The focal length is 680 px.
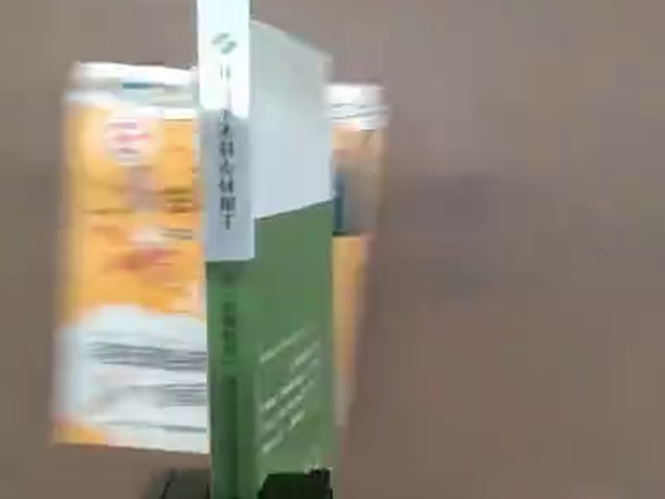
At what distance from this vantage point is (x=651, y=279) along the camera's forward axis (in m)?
0.474

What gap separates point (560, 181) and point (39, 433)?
0.393 m

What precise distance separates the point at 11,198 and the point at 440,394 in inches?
12.45

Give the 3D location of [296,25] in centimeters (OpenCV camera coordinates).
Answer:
(-2.3, -13.6, 42.2)

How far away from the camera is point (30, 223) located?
427mm

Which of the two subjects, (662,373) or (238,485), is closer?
(238,485)

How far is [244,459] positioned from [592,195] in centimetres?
39.1

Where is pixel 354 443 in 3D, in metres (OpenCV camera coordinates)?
(0.015, 0.138, 0.476)

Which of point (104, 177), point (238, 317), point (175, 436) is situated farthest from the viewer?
point (175, 436)

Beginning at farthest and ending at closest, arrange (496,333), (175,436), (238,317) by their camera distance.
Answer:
(496,333) > (175,436) > (238,317)

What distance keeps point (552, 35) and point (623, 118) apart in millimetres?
71

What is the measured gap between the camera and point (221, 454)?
12.2 cm

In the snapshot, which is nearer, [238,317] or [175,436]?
[238,317]

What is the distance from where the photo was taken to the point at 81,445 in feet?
1.500

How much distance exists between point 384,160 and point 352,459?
8.30 inches

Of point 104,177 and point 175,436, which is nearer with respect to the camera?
point 104,177

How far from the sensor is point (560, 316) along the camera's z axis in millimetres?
473

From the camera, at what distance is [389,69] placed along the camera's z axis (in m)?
0.431

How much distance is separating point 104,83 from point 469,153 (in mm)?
231

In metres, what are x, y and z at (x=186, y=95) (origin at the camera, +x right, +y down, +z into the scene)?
(-0.086, -0.089, 0.395)

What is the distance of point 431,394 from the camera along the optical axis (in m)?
0.475

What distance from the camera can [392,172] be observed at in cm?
44.4

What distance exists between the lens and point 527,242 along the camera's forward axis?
461 mm
